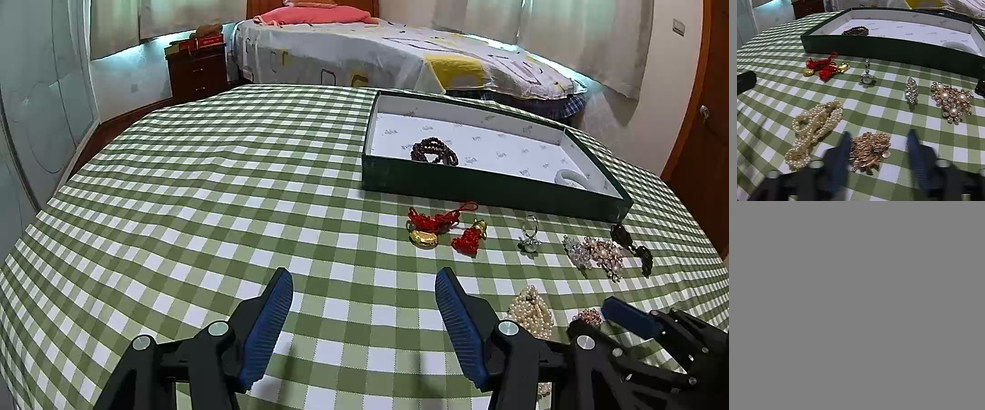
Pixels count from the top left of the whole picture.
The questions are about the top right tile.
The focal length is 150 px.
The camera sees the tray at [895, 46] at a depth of 19.2 cm.
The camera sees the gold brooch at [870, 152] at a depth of 11.7 cm.
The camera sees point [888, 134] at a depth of 13.2 cm.
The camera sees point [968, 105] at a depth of 13.5 cm.
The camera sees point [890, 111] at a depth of 14.9 cm.
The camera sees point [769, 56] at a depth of 29.6 cm.
